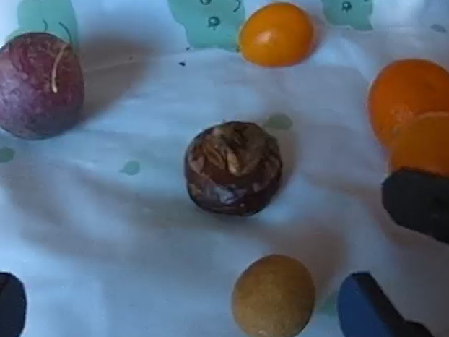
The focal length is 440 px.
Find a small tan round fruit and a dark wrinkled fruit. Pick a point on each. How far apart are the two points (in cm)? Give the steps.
Small tan round fruit: at (271, 302), depth: about 12.2 cm
Dark wrinkled fruit: at (235, 158), depth: about 16.0 cm
Difference in the image plane: about 4.2 cm
Depth difference = 16.0 - 12.2 = 3.8 cm
Distance = sqrt(difference in the image plane^2 + depth difference^2) = sqrt(4.2^2 + 3.8^2) = 5.7 cm
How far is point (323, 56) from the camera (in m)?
0.234
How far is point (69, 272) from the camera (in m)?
0.153
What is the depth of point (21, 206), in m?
0.174
